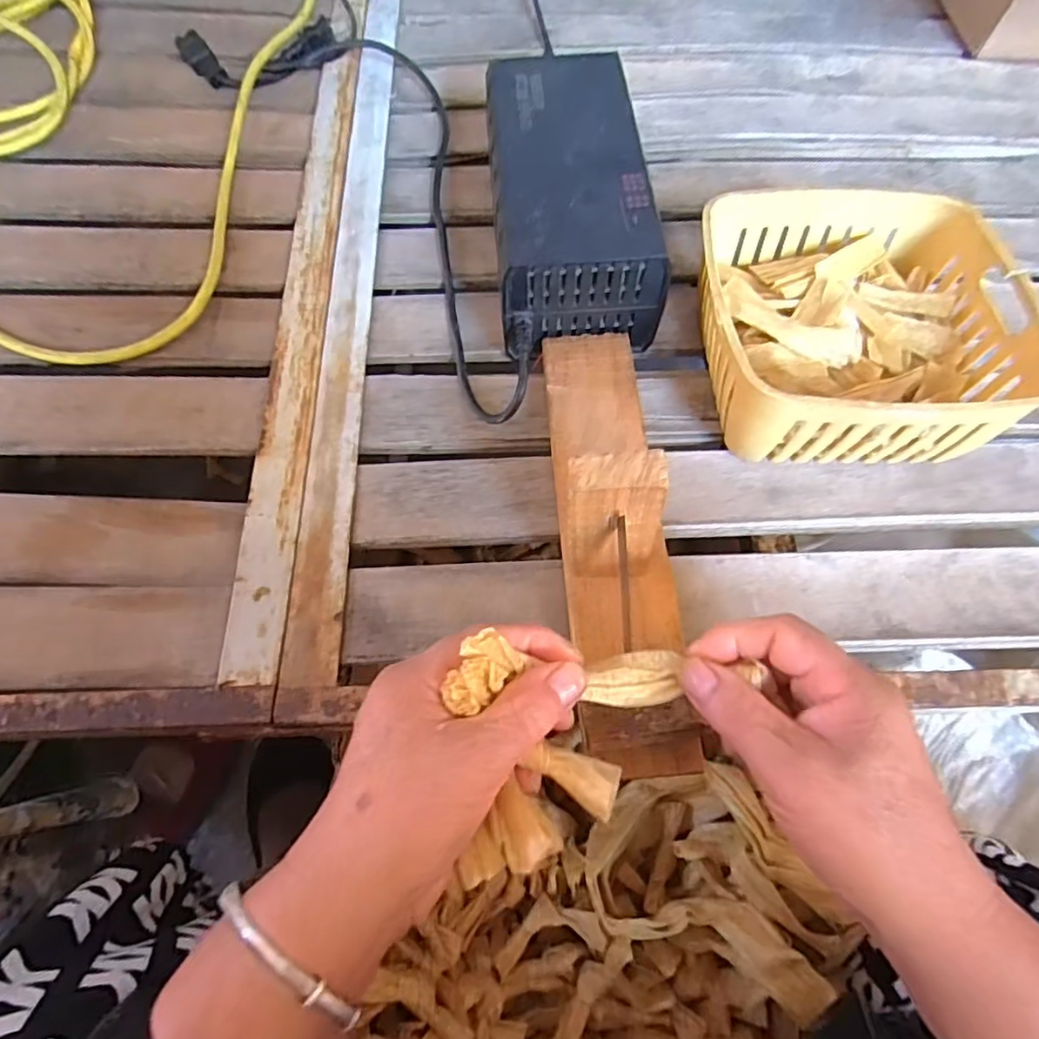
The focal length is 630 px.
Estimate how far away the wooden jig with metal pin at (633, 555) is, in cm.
33.4
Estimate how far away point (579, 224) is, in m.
0.41
